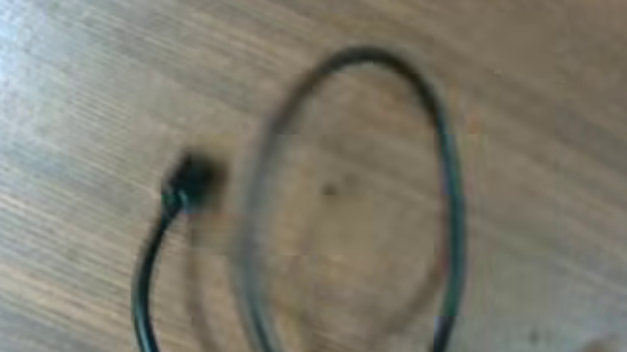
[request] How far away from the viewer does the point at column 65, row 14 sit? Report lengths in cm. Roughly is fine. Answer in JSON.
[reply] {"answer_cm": 22}
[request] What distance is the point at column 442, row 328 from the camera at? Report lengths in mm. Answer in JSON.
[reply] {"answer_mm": 248}
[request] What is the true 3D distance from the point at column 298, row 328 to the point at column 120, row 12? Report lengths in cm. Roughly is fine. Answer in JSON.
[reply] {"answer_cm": 14}
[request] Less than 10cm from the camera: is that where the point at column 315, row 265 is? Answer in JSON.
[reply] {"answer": false}
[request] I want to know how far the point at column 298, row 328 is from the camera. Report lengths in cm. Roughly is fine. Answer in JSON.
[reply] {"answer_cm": 24}
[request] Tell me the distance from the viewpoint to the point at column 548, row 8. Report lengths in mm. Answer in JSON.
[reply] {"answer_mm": 255}
